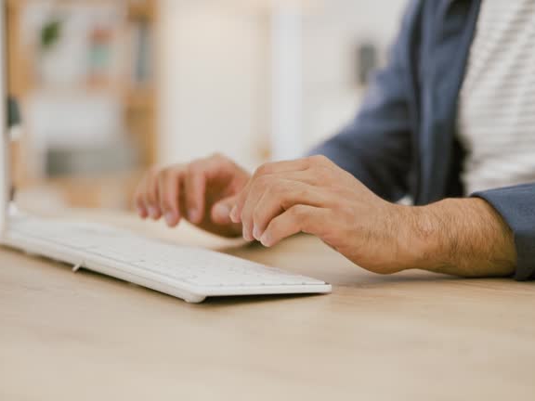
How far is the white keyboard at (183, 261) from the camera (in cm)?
69.0
